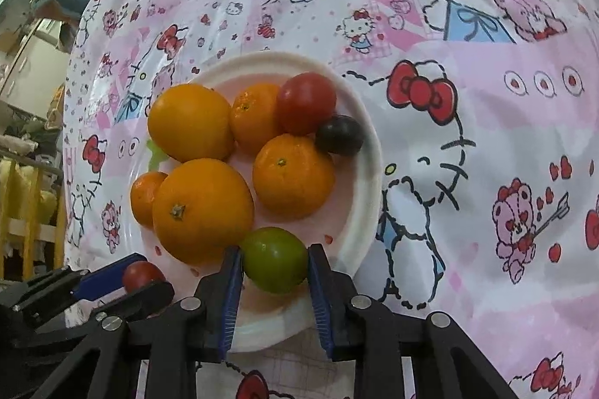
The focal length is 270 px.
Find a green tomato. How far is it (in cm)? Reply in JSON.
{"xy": [274, 259], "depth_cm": 10.7}
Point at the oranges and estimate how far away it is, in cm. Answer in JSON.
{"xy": [202, 211], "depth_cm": 12.9}
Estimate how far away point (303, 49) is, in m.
0.172
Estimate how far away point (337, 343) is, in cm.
6.4
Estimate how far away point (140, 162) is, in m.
0.209
